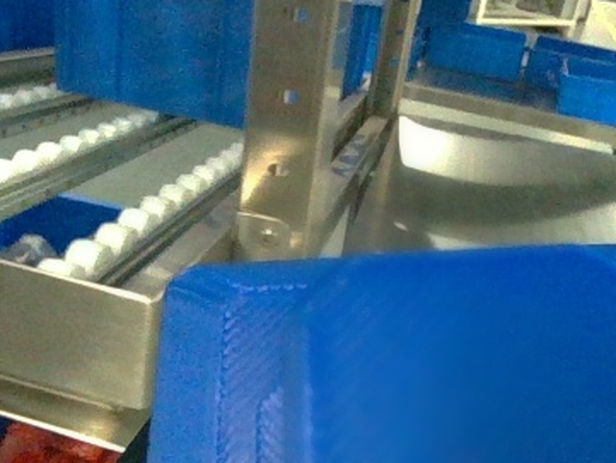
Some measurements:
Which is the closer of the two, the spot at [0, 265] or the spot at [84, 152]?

spot at [0, 265]

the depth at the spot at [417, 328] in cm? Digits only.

7.6

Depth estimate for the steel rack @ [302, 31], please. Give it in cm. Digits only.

40.4

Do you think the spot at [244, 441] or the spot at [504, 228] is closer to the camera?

spot at [244, 441]

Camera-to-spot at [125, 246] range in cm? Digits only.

49.4

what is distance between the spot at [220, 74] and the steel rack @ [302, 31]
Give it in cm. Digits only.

42.4

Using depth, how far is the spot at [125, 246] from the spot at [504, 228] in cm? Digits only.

45.3

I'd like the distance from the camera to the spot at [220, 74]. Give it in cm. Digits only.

81.1

